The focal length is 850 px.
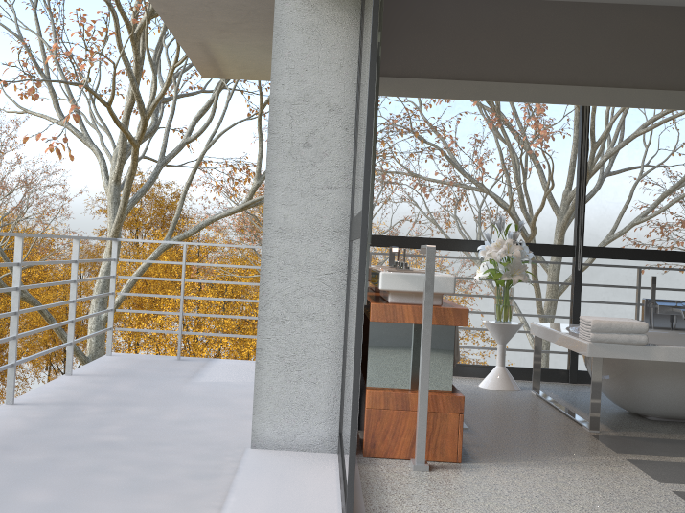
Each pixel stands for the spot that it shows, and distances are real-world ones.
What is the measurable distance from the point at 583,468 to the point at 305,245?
1.64 m

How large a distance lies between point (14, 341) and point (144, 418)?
0.86 meters

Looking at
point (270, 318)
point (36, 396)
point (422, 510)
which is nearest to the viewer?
point (422, 510)

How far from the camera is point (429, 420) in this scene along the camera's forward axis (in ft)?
12.9

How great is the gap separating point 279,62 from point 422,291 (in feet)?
4.13

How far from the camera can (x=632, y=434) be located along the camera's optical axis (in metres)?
4.86

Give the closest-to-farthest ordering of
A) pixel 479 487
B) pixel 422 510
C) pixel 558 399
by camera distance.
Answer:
pixel 422 510
pixel 479 487
pixel 558 399

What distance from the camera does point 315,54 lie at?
395cm

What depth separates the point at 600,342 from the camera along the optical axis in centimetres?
487

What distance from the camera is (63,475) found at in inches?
131

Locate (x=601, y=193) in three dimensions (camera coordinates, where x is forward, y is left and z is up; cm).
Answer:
(829, -248, 61)

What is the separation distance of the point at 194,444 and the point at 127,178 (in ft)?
44.0

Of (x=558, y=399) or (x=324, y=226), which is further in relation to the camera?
(x=558, y=399)

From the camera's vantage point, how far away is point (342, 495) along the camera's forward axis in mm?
3119

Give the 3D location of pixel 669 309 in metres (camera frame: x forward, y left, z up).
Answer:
(6.19, -2.32, -0.38)

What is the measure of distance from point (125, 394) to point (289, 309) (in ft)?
5.50

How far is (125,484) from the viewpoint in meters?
3.25

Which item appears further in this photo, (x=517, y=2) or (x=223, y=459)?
(x=517, y=2)

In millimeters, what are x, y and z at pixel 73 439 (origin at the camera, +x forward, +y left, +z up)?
(3902, 1248, -851)

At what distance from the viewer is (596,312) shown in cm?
813

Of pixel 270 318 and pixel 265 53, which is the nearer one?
pixel 270 318

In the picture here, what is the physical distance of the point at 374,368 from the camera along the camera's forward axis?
399 centimetres

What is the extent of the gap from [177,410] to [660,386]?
2.83 m
